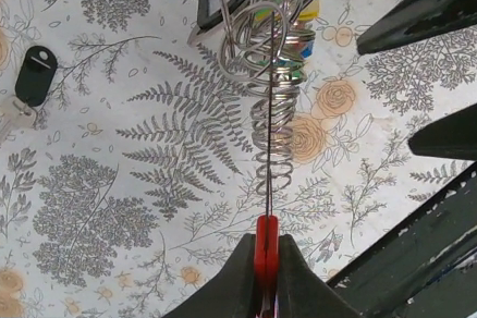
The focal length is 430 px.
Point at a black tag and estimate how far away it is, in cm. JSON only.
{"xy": [35, 74], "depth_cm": 30.2}
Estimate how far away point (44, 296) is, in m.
0.428
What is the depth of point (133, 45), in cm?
29.0
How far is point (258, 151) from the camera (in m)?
0.327
